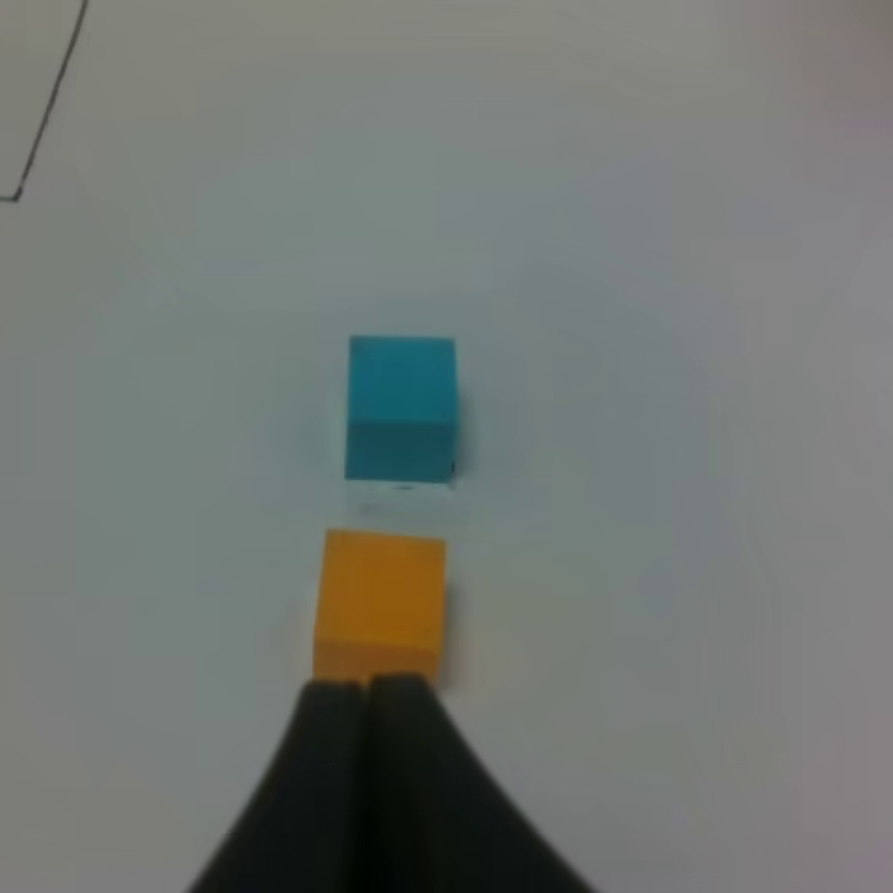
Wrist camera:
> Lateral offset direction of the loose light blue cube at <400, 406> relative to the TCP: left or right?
right
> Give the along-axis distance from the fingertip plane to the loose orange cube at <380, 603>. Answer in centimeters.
21.4 centimeters
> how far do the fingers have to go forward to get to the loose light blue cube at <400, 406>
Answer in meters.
0.282 meters
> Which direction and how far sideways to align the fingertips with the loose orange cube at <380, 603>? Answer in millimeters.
24 millimeters right
